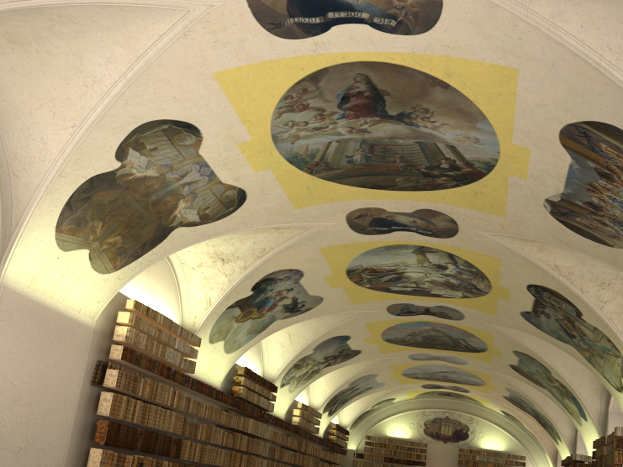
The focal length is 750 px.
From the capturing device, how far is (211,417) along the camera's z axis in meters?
19.5

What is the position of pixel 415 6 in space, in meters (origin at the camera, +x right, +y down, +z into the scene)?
(1.26, -2.76, 9.35)

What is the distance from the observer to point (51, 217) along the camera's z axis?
12.0 m

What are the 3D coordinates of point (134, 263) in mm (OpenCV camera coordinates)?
(-3530, 594, 14719)

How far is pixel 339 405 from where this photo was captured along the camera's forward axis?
35.7 metres

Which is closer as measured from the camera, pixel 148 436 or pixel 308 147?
pixel 308 147

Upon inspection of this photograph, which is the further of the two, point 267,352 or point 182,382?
point 267,352

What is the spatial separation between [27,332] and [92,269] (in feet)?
6.08

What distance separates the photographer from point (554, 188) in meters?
12.6

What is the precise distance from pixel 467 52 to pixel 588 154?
2511mm

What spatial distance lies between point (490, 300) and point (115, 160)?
12168 mm

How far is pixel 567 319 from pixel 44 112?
13192 millimetres

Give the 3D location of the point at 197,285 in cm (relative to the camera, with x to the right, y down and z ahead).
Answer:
(-285, 132, 1856)

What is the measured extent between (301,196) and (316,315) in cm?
856

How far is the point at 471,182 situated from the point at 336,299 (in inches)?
360

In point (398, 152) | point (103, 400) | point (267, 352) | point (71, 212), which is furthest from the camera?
point (267, 352)

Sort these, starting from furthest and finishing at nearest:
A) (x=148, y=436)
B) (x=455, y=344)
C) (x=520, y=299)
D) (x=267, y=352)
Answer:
(x=455, y=344) > (x=267, y=352) > (x=520, y=299) > (x=148, y=436)

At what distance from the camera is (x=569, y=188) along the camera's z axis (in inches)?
484

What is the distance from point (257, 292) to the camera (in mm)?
19496

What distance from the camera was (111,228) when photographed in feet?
44.0

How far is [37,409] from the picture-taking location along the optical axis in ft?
41.6

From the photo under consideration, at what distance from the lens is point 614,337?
657 inches

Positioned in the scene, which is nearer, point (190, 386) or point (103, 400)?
point (103, 400)
